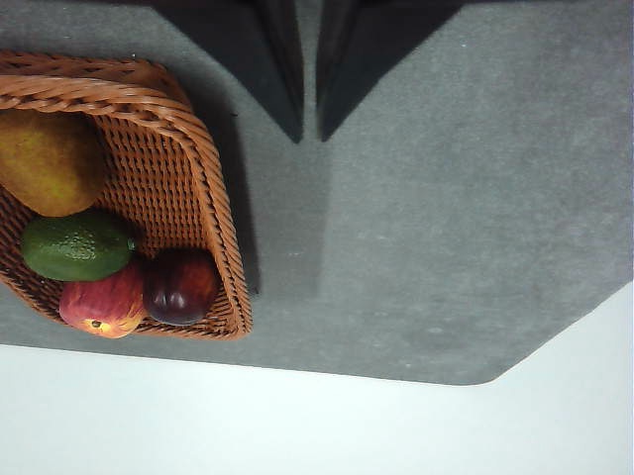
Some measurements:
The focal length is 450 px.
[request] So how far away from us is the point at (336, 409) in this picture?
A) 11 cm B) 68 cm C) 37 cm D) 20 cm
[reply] B
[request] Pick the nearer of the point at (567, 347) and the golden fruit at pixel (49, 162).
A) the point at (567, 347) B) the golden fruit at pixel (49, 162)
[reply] B
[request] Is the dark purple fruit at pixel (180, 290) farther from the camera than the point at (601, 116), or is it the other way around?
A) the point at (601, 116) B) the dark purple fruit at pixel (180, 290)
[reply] B
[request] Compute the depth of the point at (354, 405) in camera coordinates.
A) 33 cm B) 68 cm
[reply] B
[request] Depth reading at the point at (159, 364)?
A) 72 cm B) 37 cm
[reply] A
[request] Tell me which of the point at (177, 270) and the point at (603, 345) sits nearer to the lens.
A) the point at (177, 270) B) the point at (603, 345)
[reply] A
